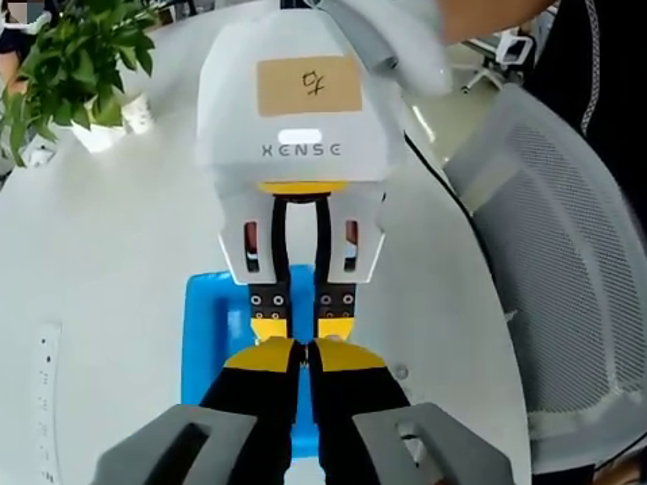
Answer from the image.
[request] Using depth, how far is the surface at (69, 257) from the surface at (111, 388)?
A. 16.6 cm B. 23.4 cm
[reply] B.
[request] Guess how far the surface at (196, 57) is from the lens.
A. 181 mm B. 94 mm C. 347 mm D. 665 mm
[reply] D.
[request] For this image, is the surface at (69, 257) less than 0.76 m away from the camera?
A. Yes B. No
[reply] A.
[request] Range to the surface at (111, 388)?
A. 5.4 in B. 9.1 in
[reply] B.
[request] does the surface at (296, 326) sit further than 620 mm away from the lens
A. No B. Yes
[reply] A.
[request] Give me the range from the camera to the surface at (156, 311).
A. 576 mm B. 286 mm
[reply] B.
